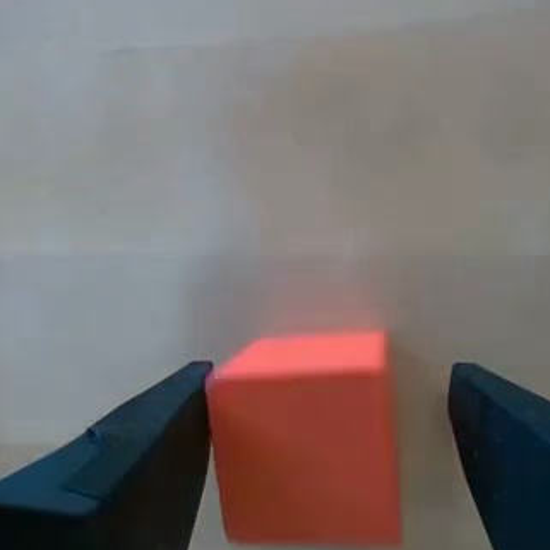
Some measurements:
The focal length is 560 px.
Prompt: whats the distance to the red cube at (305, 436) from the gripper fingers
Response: 19 millimeters

